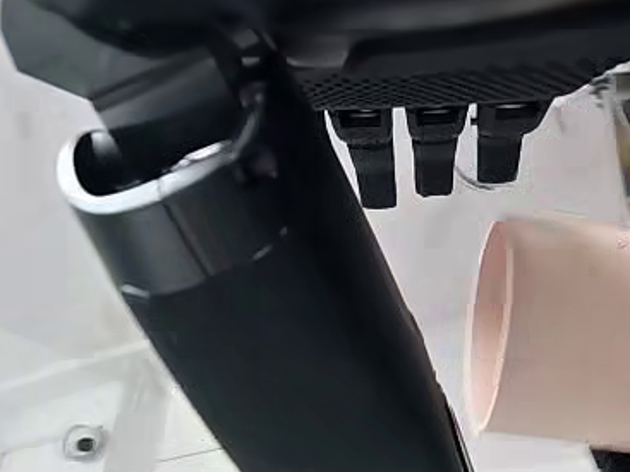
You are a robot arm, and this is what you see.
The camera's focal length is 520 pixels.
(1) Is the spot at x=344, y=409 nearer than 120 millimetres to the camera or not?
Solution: Yes.
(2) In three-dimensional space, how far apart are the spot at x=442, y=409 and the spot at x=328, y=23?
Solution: ~60 millimetres.
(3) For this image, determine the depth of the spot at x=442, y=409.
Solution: ~82 millimetres.
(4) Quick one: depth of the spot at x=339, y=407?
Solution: ~69 millimetres.
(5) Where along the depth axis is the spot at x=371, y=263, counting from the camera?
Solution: ~70 millimetres.
